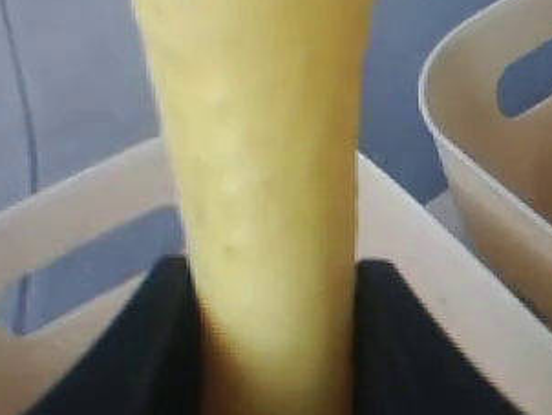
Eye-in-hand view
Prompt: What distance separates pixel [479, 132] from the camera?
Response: About 335 mm.

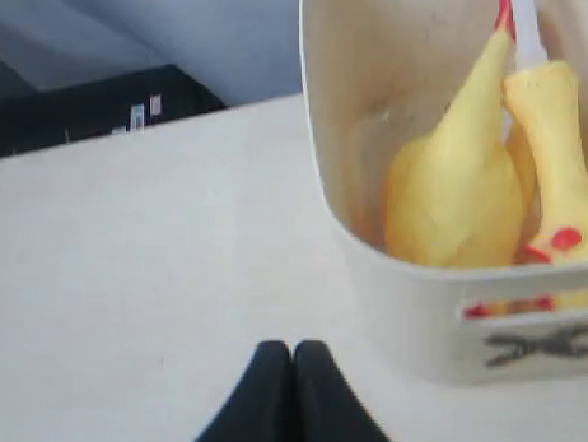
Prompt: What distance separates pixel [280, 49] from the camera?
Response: About 659 mm.

